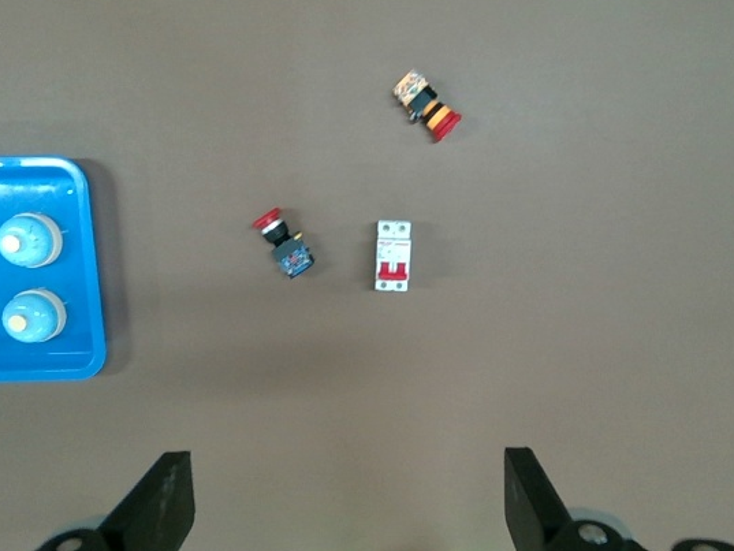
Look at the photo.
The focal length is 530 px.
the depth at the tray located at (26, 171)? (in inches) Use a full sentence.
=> From the viewpoint of this photo, the tray located at (26, 171) is 24.1in away.
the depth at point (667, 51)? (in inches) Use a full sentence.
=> From the viewpoint of this photo, point (667, 51) is 22.8in away.
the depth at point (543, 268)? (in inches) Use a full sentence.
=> From the viewpoint of this photo, point (543, 268) is 24.7in away.
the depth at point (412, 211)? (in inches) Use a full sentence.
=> From the viewpoint of this photo, point (412, 211) is 24.5in away.
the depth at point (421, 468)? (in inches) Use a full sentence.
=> From the viewpoint of this photo, point (421, 468) is 26.8in away.
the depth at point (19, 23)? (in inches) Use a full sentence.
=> From the viewpoint of this photo, point (19, 23) is 23.6in away.
